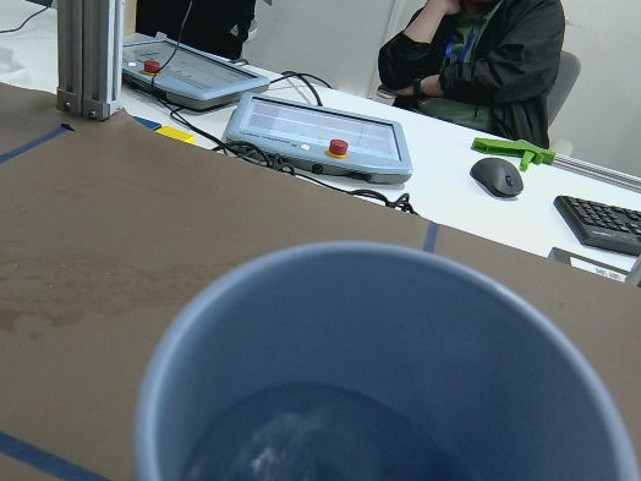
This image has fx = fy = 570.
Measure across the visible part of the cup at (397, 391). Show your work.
Physical span ≈ 12.6 cm
Endpoints: (142, 391), (606, 391)
Span in pixels = 606 - 142 = 464 px
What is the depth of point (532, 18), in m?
1.540
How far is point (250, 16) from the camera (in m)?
1.602
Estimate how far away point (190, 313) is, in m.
0.164
